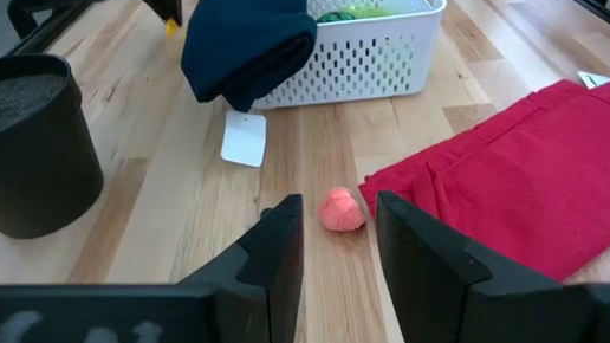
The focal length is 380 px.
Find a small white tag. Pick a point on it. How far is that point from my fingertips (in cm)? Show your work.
Where the fingertips would meet: pixel (336, 209), depth ≈ 11.0 cm
Small white tag: pixel (244, 144), depth ≈ 32.3 cm
Ahead = object depth − fingertip depth = 32.3 − 11.0 = 21.3 cm
Right of the fingertips ≈ -5.8 cm
Down from the fingertips ≈ -1.7 cm
Distance = √(ahead² + right² + down²) = √(21.3² + (-5.8)² + (-1.7)²) = 22.1 cm
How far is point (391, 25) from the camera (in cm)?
31.2
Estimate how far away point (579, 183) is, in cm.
26.2
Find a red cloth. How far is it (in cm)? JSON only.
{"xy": [549, 180], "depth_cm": 26.6}
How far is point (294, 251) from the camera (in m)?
0.084
